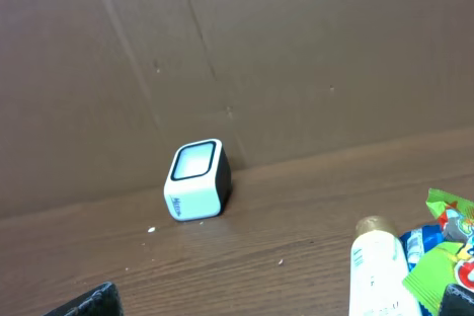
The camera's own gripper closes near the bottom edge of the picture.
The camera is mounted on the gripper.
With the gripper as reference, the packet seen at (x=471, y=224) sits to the right.
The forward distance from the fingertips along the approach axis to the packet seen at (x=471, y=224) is 6 inches.
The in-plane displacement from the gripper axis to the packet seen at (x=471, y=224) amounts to 6 inches right and 3 inches down.
